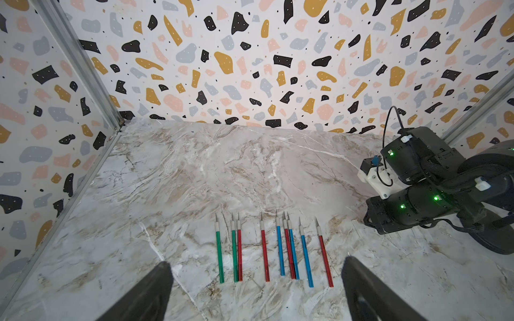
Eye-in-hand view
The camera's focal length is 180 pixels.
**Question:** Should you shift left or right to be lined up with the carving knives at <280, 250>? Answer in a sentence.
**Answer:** Aligning the TCP with the carving knives at <280, 250> requires a shift to the right.

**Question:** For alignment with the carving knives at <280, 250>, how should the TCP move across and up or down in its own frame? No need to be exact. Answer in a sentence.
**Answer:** The in-plane displacement from the gripper axis to the carving knives at <280, 250> amounts to 2 inches to the right and 9 inches down.

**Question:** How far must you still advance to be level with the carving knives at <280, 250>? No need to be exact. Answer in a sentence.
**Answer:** Along the gripper's pointing direction, the carving knives at <280, 250> lie ahead of the fingertips by 8 inches.

